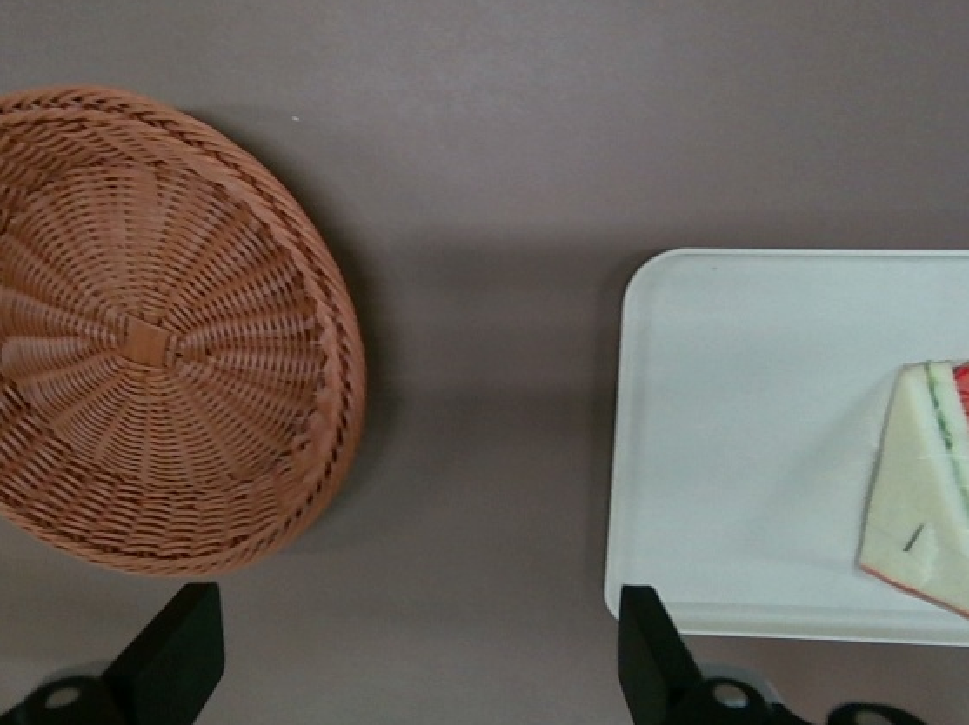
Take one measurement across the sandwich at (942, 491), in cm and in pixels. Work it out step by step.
Real size ≈ 13.9 cm
Edge pixels: (942, 362), (942, 605)
Size in the image = 605 - 362 = 243 px
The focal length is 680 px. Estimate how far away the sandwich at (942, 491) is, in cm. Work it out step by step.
Distance from the camera = focal length * real size / size in the image = 680 * 13.9 / 243 = 38.9 cm
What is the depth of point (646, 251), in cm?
39.4
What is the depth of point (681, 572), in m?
0.46
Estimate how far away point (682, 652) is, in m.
0.12
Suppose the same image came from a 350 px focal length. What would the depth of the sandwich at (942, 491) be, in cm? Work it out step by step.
Distance from the camera = focal length * real size / size in the image = 350 * 13.9 / 243 = 20.0 cm
